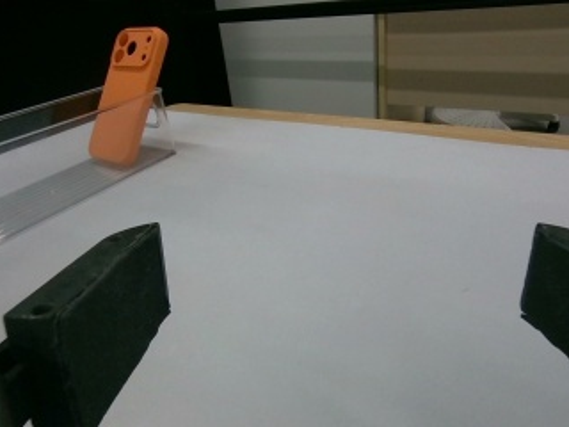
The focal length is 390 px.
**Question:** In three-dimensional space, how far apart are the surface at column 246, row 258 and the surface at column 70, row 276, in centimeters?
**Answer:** 19.8

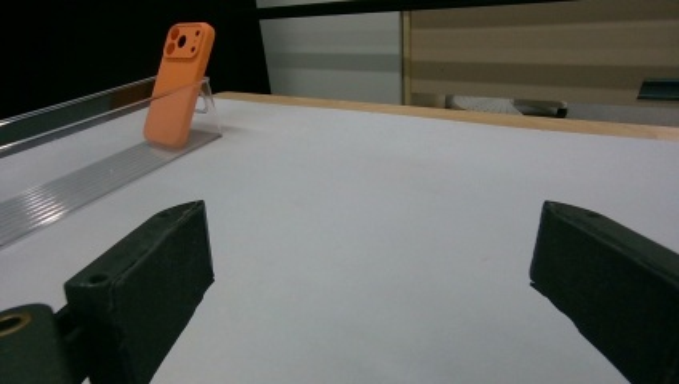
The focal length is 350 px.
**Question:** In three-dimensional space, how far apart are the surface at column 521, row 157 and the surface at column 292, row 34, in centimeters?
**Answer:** 156.3

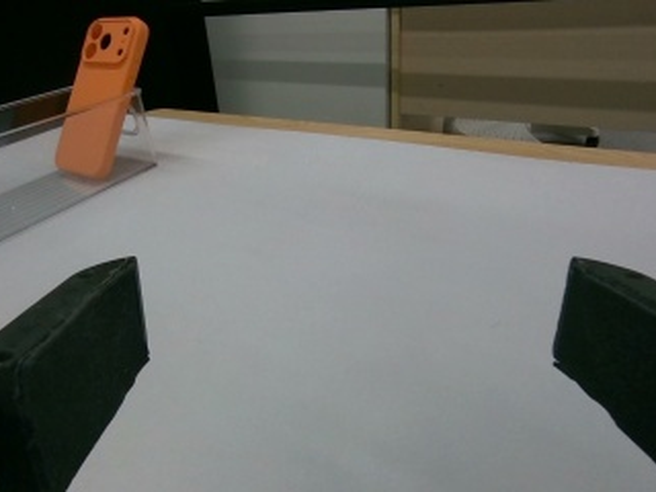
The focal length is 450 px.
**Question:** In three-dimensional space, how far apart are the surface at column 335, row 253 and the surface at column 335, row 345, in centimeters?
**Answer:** 8.1

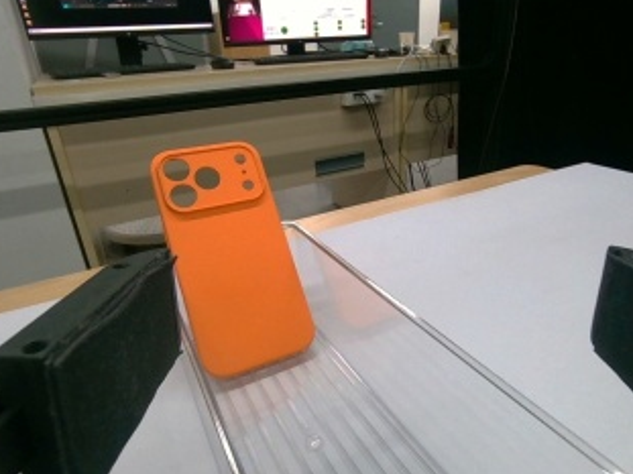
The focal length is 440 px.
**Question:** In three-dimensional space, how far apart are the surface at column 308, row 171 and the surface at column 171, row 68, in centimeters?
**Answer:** 59.1

